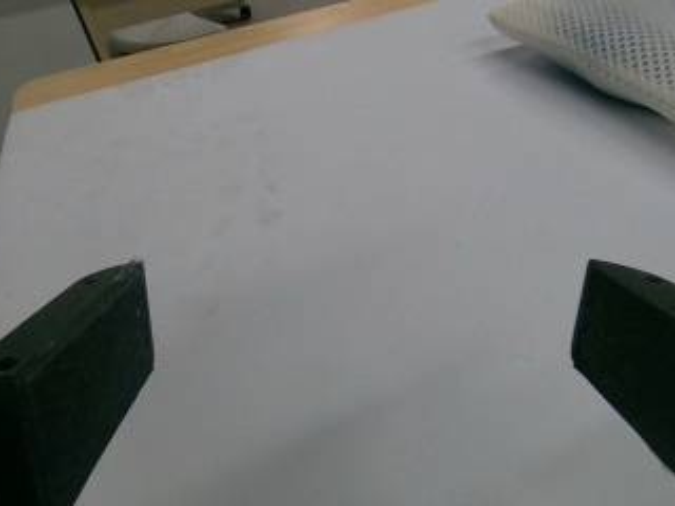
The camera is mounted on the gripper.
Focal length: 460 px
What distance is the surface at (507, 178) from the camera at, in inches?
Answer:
8.7 in.
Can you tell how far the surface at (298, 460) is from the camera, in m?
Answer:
0.135 m.
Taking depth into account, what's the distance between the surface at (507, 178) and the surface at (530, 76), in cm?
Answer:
10.4 cm.
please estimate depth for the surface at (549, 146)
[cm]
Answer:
23.6 cm.
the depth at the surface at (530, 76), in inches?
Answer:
11.2 in.
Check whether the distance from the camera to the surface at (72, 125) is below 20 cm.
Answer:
No.
